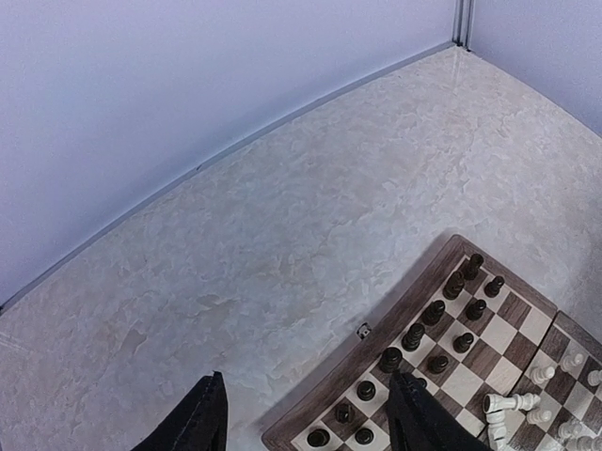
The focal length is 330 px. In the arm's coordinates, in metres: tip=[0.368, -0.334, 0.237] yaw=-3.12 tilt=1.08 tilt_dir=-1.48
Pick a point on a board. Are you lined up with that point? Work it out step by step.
Board: at (513, 326)
Where the gripper would land if lowered straight down: (338, 415)
Gap right in the picture ≈ 0.176 m
Gap up in the picture ≈ 0.057 m
Picture right, in the arm's axes = (cos(yaw), sin(yaw)) = (cos(-3.12), sin(-3.12)) = (-1.000, -0.022)
Picture up, in the arm's axes = (-sin(yaw), cos(yaw)) = (0.022, -1.000)
Move = gap right × picture right + gap up × picture up = 0.176 × (-1.000, -0.022) + 0.057 × (0.022, -1.000) = (-0.175, -0.061) m
Goal = tip + move = (0.368, -0.334) + (-0.175, -0.061) = (0.193, -0.395) m
Distance to move = √((-0.175)² + (-0.061)²) = 0.185 m
Lined up (within 0.02 m)? 0.185 ≥ 0.02, so no
